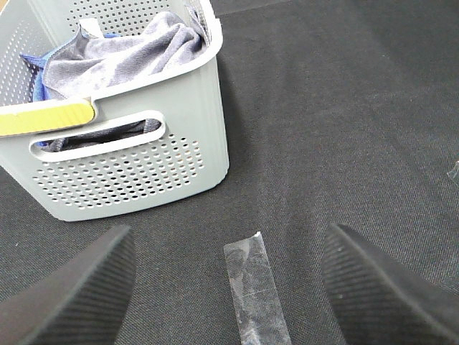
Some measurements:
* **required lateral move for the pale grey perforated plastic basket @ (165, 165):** left
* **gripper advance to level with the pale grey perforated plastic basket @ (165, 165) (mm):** 240
